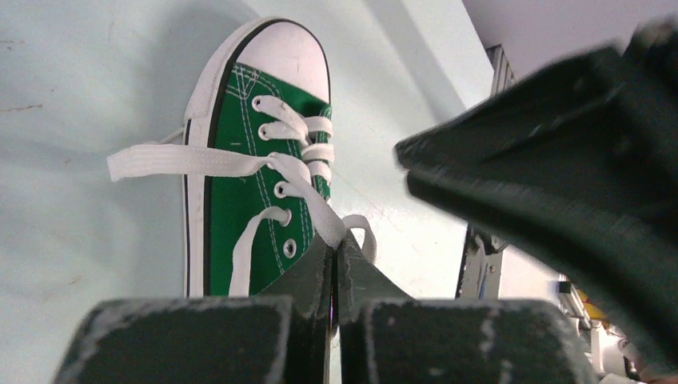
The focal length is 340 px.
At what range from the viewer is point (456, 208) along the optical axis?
0.151 meters

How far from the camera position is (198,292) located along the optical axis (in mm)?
191

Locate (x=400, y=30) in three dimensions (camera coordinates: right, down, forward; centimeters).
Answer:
(6.9, -19.1, 40.1)

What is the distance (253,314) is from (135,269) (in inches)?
6.87

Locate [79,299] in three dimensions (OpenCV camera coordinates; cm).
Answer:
(-12.1, 4.9, 15.7)

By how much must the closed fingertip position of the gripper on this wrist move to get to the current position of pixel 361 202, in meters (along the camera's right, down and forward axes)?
(0.021, -0.009, 0.167)

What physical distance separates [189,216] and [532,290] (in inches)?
27.17

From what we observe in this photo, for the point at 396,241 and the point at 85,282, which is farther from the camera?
the point at 396,241

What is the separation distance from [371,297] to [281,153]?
12.8cm

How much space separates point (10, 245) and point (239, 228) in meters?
0.093

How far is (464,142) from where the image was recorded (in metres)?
0.138

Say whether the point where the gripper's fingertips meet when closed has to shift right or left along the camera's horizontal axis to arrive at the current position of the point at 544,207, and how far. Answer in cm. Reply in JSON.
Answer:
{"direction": "right", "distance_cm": 7.1}

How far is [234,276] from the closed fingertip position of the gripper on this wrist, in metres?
0.059

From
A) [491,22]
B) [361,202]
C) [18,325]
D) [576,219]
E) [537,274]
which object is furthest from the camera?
[537,274]

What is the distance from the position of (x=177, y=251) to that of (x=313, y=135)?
0.102 metres

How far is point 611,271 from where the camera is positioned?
0.374ft

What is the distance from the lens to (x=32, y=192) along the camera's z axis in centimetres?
14.9

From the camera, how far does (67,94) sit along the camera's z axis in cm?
16.2

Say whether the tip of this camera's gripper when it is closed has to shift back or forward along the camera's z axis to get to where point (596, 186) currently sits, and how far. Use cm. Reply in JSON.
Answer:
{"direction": "back", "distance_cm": 4.2}

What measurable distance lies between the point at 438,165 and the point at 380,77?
24.9cm

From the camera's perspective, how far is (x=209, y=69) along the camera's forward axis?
0.199 metres

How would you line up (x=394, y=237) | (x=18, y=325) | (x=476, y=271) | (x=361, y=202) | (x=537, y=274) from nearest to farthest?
(x=18, y=325) < (x=361, y=202) < (x=394, y=237) < (x=476, y=271) < (x=537, y=274)

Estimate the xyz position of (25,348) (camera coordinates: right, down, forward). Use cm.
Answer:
(-13.2, 6.5, 14.3)

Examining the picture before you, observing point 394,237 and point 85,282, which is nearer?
point 85,282

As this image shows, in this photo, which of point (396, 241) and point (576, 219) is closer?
point (576, 219)

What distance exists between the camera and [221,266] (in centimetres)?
17.7

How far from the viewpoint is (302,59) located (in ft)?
0.723
